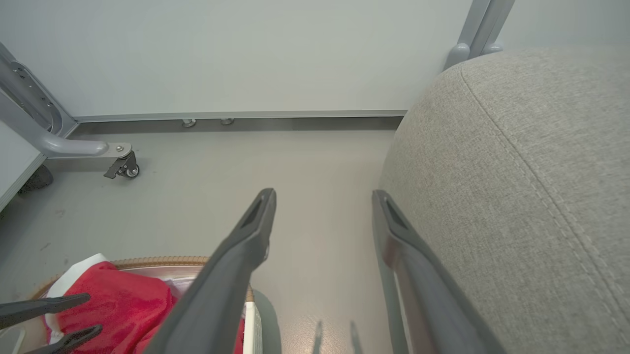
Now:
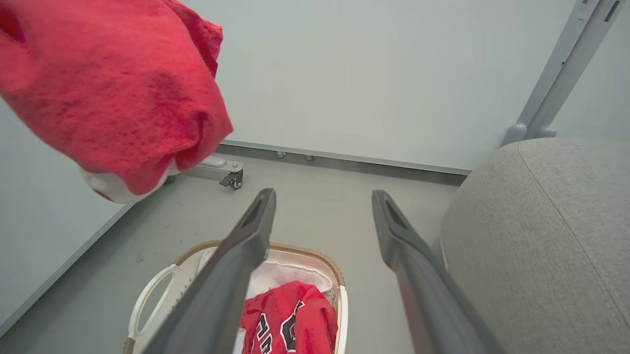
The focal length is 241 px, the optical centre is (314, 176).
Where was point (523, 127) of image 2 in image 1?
[466, 47]
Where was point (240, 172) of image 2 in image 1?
[130, 156]
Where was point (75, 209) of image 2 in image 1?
out of view
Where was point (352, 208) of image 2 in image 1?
[281, 177]
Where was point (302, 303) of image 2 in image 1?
hidden
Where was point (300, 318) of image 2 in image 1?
out of view
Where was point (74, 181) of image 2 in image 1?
out of view
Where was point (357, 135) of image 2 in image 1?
[272, 84]
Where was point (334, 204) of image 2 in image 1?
[259, 175]
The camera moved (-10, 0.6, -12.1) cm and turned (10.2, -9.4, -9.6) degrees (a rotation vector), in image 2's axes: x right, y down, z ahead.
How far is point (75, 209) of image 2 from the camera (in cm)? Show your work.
Same point in image 1: out of view, so can't triangulate
Estimated depth ≈ 48.7 cm
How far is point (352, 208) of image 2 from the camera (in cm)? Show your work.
Same point in image 1: (281, 177)
Lens distortion: small
Corrected for the turn = (281, 177) rotated by (-10.2, 9.4, 9.6) degrees = (317, 218)
Disparity in x = 317 - 352 = -35 px
Pixels from centre = 317 - 314 = 3 px
Depth = (focal length × move right - pixels from centre × move ahead) / disparity = (241 × (-10) - 3 × (-12.1)) / (-35) = (-2410 - (-36.3)) / (-35) = -2373.7 / (-35) = 67.8 cm
